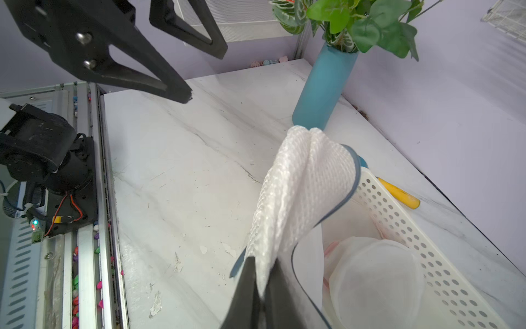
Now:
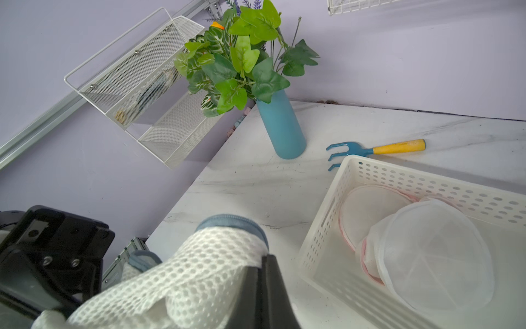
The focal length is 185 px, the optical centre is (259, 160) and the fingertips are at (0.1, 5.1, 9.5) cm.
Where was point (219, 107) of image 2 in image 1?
[312, 9]
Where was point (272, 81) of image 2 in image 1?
[385, 32]
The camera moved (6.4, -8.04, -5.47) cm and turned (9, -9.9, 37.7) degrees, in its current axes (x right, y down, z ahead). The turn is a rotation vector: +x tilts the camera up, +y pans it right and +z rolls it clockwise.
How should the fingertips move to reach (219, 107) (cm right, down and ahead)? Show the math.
Match in image 1: (312, 9)
Lens distortion: small
With the camera's turn undone = (312, 9) rotated by (-9, 9.9, -37.7) degrees = (250, 39)
Disparity in y = 39 - 107 = -68 px
Pixels from centre = 39 - 160 = -121 px
Depth = (focal length * move down - pixels from centre * move ahead) / disparity = (185 * (-8.04) - (-121) * (-5.47)) / (-68) = (-1487.4 - 661.87) / (-68) = -2149.27 / (-68) = 31.6 cm
Right of the camera ≈ -6.9 cm
Down from the camera ≈ -8.4 cm
Offset = (right, down, depth) - fingertips = (-6.9, -8.4, 31.6) - (0.1, 5.1, 9.5) = (-7.0, -13.5, 22.1) cm
Would closing now pinch that exact spot? no
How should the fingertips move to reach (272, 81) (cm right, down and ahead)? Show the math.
Match in image 1: (385, 32)
Lens distortion: small
With the camera's turn undone = (385, 32) rotated by (-9, 9.9, -37.7) degrees = (318, 5)
Disparity in y = 5 - 81 = -76 px
Pixels from centre = 5 - 160 = -155 px
Depth = (focal length * move down - pixels from centre * move ahead) / disparity = (185 * (-8.04) - (-155) * (-5.47)) / (-76) = (-1487.4 - 847.85) / (-76) = -2335.25 / (-76) = 30.7 cm
Right of the camera ≈ 2.1 cm
Down from the camera ≈ -12.3 cm
Offset = (right, down, depth) - fingertips = (2.1, -12.3, 30.7) - (0.1, 5.1, 9.5) = (2.0, -17.4, 21.2) cm
Would closing now pinch that exact spot? no
